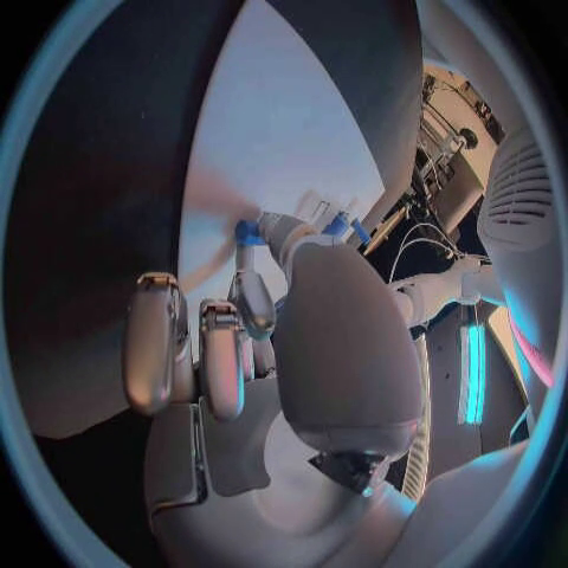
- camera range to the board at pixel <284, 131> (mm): 78
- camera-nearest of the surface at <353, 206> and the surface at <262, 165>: surface at <262, 165>
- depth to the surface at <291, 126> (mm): 77
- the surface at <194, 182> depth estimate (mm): 68
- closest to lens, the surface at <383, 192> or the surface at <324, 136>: surface at <324, 136>
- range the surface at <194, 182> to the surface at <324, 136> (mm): 93
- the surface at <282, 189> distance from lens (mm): 113
